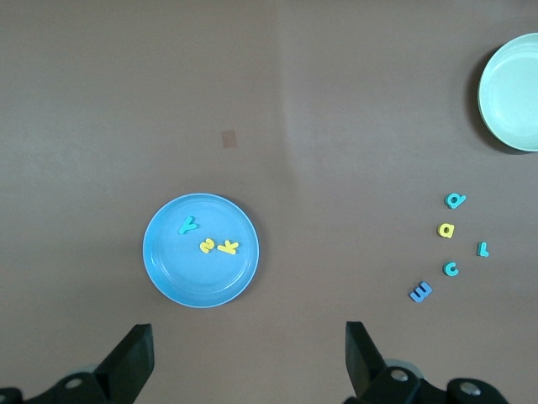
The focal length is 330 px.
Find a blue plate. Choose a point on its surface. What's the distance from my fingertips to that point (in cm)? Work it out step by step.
Where the fingertips would meet: at (251, 329), depth ≈ 16.4 cm
Blue plate: at (197, 271), depth ≈ 57.7 cm
Ahead = object depth - fingertip depth = 57.7 - 16.4 = 41.3 cm
Right of the fingertips ≈ -12.2 cm
Down from the fingertips ≈ 5.4 cm
Straight-line distance = √(ahead² + right² + down²) = √(41.3² + (-12.2)² + 5.4²) = 43.4 cm
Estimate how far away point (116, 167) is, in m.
0.566
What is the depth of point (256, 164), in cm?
57.0
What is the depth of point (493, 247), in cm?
59.0
